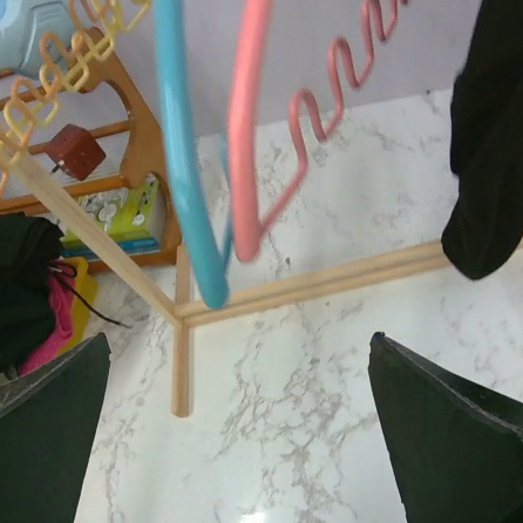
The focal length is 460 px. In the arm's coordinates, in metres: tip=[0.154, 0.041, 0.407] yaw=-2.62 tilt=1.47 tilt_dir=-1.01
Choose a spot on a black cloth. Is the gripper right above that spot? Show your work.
Black cloth: at (483, 145)
Going straight down, the gripper lands at: (385, 512)
Gap right in the image ≈ 0.129 m
Gap up in the image ≈ 0.177 m
Image right, in the arm's axes = (cos(yaw), sin(yaw)) = (cos(-2.62), sin(-2.62)) = (-0.867, -0.498)
Image up, in the arm's axes = (-sin(yaw), cos(yaw)) = (0.498, -0.867)
Move = gap right × image right + gap up × image up = 0.129 × (-0.867, -0.498) + 0.177 × (0.498, -0.867) = (-0.024, -0.218) m
Target = tip + move = (0.154, 0.041) + (-0.024, -0.218) = (0.130, -0.177) m
Length of the move = √((-0.024)² + (-0.218)²) = 0.219 m
Lined up (within 0.02 m)? 0.219 ≥ 0.02, so no
